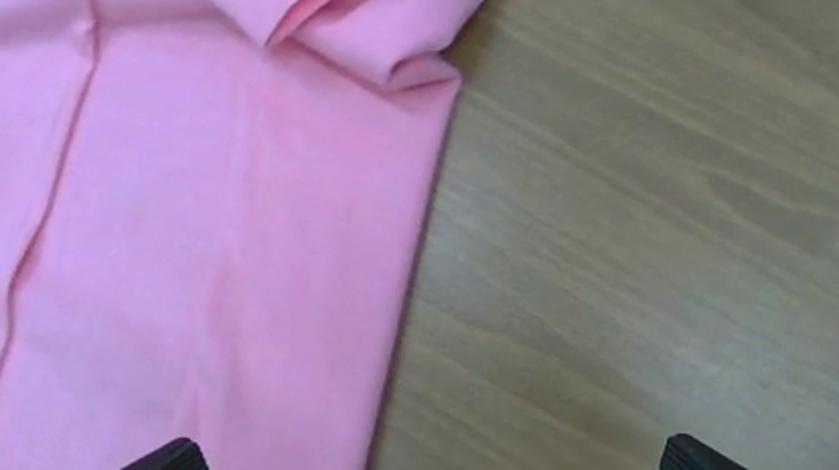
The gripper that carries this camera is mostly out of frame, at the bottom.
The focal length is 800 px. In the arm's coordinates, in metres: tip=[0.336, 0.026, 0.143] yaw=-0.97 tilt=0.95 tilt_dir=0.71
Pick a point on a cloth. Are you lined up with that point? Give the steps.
Cloth: pixel (136, 98)
Going straight down, the gripper lands at: (496, 432)
Offset right in the image ≈ -0.132 m
Offset up in the image ≈ 0.124 m
Image right, in the arm's axes = (cos(yaw), sin(yaw)) = (cos(-0.97), sin(-0.97)) = (0.565, -0.825)
Image up, in the arm's axes = (-sin(yaw), cos(yaw)) = (0.825, 0.565)
Move = offset right * image right + offset up * image up = -0.132 * (0.565, -0.825) + 0.124 * (0.825, 0.565) = (0.028, 0.179) m
Target = tip + move = (0.336, 0.026) + (0.028, 0.179) = (0.364, 0.205) m
Length of the move = sqrt(0.028^2 + 0.179^2) = 0.181 m
Lined up (within 0.02 m)? 0.181 >= 0.02, so no
